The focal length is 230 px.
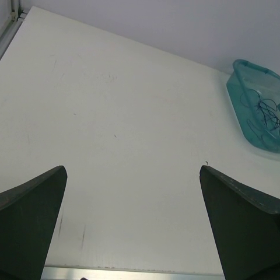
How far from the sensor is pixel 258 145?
68.3 cm

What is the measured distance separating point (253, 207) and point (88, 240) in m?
0.36

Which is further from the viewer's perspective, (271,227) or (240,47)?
(240,47)

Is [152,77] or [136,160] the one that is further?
[152,77]

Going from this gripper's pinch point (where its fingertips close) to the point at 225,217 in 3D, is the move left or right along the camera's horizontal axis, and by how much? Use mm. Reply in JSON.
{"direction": "right", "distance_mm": 51}

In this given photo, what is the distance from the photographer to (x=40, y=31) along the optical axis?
2.152ft

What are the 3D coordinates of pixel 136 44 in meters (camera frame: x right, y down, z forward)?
(-0.018, -0.334, 0.792)

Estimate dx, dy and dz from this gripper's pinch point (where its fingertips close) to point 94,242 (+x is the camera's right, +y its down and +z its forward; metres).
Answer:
(-0.071, 0.158, 0.236)

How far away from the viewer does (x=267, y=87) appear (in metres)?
0.88

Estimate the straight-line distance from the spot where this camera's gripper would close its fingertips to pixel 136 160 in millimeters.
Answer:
364

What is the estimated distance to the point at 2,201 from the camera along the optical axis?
82 millimetres

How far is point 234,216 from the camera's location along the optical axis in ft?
0.32

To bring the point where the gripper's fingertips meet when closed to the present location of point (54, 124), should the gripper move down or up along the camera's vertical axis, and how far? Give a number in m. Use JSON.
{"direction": "up", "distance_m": 0.057}

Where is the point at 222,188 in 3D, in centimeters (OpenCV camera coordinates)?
(4.0, 2.4, 10.9)

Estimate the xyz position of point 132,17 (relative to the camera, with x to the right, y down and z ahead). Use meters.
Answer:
(-0.027, -0.403, 0.744)

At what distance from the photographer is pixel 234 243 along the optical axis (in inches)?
3.78

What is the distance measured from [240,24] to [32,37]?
65.8cm

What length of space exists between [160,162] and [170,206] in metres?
0.10

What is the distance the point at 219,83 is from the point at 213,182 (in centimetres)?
79.7

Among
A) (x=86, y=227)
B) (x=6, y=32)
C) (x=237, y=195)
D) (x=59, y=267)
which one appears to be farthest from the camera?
(x=6, y=32)

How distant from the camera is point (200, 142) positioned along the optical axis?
24.56 inches

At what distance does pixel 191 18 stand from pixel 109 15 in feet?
0.89

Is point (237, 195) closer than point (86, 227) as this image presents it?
Yes

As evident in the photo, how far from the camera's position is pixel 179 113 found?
0.66m

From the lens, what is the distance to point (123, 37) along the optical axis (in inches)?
31.29

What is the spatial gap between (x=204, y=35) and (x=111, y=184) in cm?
62.7

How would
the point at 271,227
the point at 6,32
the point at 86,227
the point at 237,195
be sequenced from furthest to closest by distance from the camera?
the point at 6,32 → the point at 86,227 → the point at 237,195 → the point at 271,227
